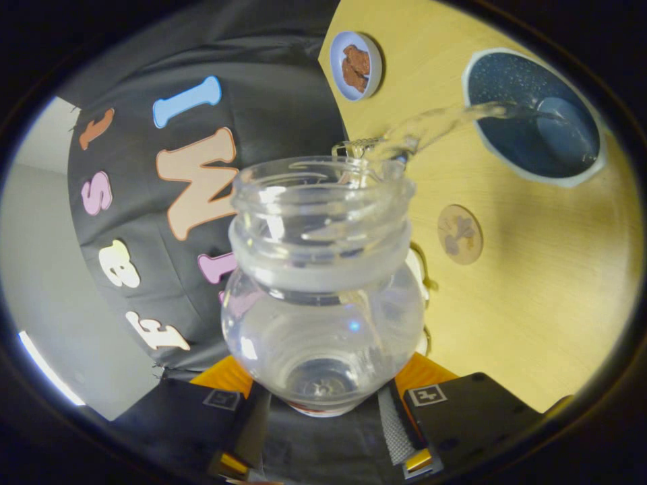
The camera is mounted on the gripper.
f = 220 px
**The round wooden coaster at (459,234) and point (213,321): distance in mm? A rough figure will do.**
904 millimetres

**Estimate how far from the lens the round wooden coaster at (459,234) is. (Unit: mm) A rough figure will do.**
246 millimetres

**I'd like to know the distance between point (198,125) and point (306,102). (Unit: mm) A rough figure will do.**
377 millimetres

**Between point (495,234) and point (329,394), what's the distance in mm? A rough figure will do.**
232 millimetres

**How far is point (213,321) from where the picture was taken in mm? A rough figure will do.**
775 millimetres

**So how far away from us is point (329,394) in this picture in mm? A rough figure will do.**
63 millimetres

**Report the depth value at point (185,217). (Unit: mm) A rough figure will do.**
646 millimetres

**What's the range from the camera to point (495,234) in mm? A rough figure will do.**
185 millimetres

